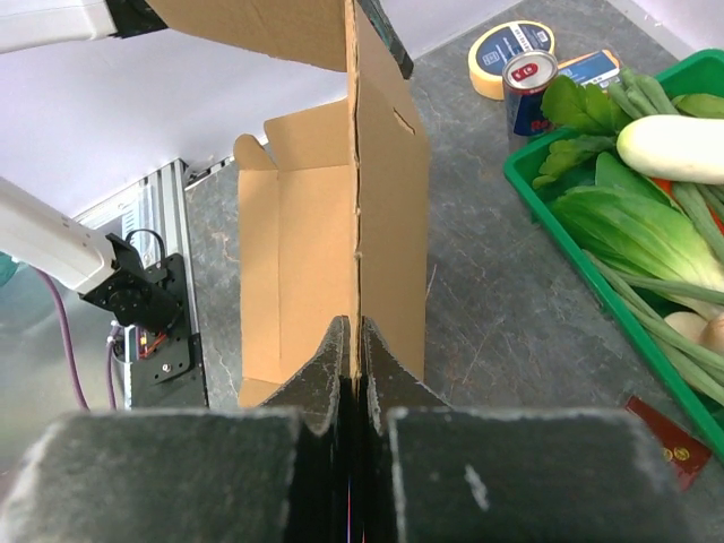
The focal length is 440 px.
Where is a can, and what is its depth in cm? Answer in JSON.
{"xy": [528, 72], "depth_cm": 43.3}
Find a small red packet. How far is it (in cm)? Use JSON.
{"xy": [684, 451], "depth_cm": 36.9}
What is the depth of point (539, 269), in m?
0.483
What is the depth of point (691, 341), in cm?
34.0
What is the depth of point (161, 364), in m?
0.604
